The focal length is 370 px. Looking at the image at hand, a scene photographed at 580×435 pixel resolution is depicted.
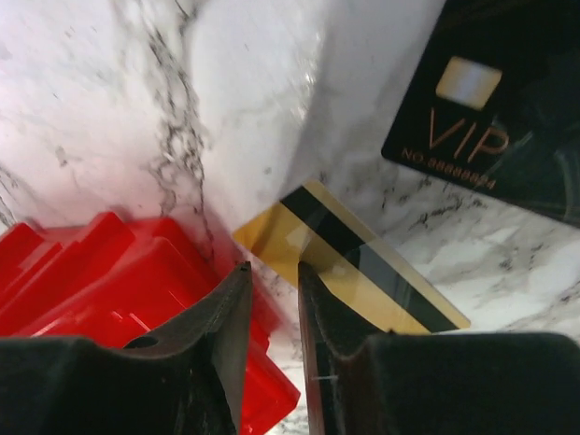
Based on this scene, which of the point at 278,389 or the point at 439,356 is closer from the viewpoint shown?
the point at 439,356

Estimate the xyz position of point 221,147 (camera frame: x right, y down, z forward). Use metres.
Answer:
(-0.022, -0.023, 0.119)

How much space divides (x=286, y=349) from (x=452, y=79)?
0.588ft

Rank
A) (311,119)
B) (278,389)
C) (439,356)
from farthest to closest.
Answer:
(278,389)
(311,119)
(439,356)

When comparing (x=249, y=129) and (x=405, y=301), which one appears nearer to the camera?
(x=249, y=129)

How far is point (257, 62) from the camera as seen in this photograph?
0.093 meters

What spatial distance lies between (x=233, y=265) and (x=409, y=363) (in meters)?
0.141

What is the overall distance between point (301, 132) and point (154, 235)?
0.081 meters

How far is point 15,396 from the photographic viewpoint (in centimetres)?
3.0

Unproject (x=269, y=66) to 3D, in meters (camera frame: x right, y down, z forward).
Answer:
(-0.005, -0.038, 0.093)

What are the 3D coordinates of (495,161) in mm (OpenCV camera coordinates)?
(50, -14, 89)

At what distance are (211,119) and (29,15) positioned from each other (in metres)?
0.062

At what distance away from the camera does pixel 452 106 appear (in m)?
0.083

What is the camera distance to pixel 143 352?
0.062 metres

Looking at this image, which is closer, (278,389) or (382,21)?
(382,21)

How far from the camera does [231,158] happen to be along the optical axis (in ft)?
0.397

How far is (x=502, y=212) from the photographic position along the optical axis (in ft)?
0.325

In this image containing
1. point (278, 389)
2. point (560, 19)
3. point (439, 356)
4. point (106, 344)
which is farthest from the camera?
point (278, 389)

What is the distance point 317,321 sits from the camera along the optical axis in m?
0.087

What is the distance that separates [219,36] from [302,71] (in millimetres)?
23

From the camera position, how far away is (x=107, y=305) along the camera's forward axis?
0.126m

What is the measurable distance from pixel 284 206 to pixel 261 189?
1.0 centimetres

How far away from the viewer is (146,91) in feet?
0.373
